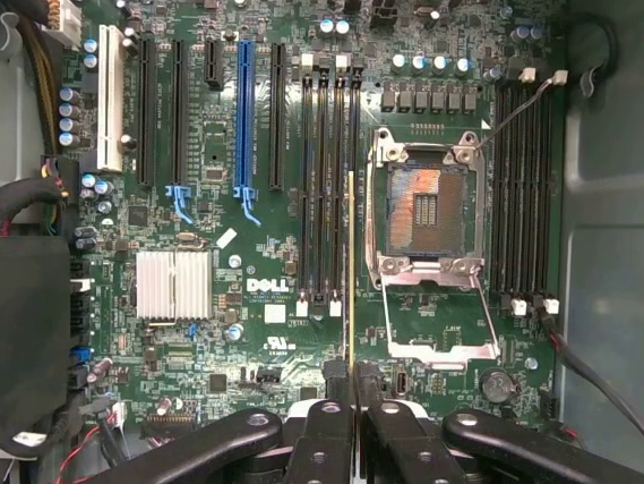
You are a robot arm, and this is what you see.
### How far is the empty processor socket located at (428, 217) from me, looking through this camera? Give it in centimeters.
Roughly 28.7 cm

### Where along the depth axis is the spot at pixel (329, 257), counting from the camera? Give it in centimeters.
Roughly 28.5 cm

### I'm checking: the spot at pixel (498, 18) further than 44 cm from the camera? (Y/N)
N

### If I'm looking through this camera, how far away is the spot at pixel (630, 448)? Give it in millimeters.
Roughly 226 mm

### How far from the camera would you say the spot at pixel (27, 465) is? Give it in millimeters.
Roughly 266 mm

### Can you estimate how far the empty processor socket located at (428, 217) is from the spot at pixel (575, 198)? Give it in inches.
Roughly 3.7 in

